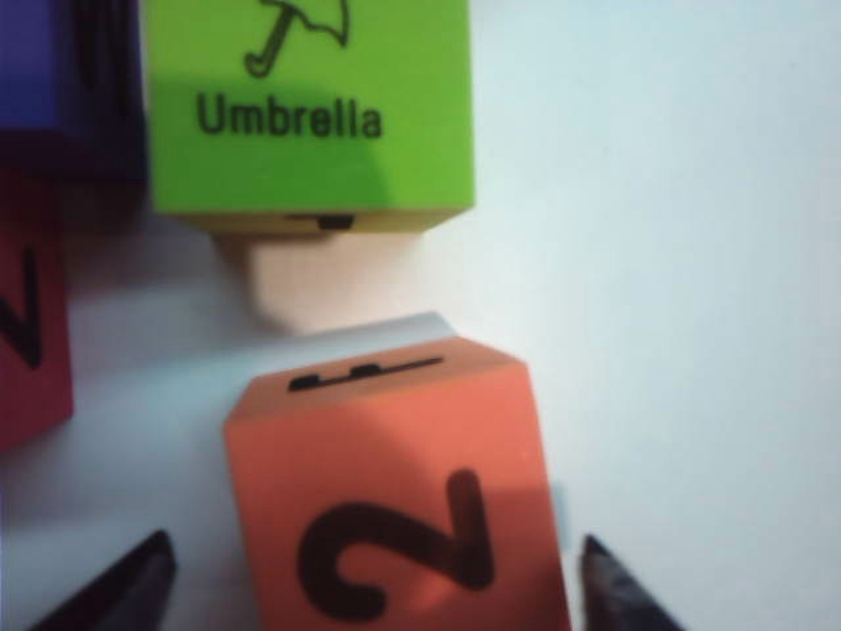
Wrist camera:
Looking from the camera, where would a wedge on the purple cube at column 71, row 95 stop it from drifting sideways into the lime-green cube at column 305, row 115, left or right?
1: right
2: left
1
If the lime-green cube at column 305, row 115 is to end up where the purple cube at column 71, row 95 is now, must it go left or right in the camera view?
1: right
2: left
2
